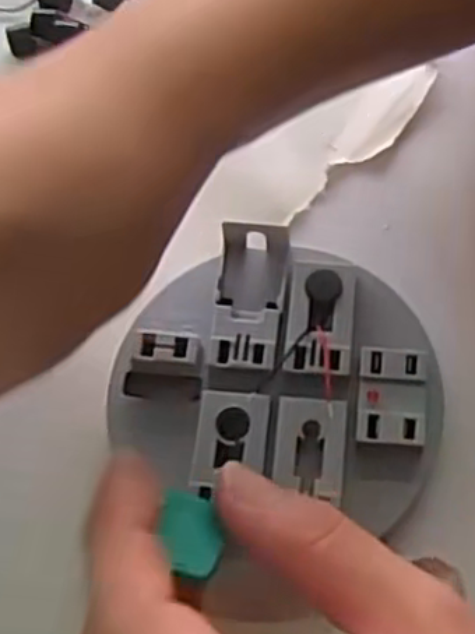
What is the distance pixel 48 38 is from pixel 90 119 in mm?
166

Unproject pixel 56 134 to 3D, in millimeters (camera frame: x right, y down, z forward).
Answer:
(-40, -41, 198)

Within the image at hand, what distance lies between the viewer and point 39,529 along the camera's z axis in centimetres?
28.9

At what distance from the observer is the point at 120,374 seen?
0.950ft

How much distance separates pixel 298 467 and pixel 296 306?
0.166 feet

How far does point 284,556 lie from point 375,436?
5.8cm

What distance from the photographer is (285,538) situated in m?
0.221

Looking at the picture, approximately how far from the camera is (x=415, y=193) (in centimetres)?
31.8

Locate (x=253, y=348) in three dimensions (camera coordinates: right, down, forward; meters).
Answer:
(0.006, 0.009, 0.280)

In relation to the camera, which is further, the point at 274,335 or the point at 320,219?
the point at 320,219

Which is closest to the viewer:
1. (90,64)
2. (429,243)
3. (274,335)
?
(90,64)

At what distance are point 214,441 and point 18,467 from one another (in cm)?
6.6

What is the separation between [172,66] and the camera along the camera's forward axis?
0.207 meters

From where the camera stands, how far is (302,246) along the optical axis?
1.010ft

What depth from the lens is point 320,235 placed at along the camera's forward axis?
1.027ft

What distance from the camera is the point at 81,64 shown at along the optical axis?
0.668ft

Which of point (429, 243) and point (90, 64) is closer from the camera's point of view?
point (90, 64)

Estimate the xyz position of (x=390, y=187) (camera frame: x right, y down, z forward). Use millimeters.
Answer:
(57, -48, 319)

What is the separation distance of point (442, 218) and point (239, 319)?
0.088 meters

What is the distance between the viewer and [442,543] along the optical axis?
0.883 feet

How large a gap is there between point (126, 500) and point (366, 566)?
0.059 m

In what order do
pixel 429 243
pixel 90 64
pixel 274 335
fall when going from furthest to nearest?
1. pixel 429 243
2. pixel 274 335
3. pixel 90 64
